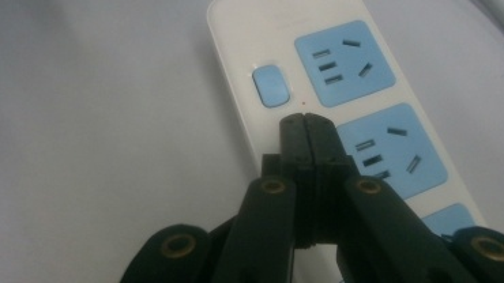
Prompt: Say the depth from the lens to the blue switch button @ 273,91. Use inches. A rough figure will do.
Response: 5

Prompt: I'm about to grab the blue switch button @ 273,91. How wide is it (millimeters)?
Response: 12

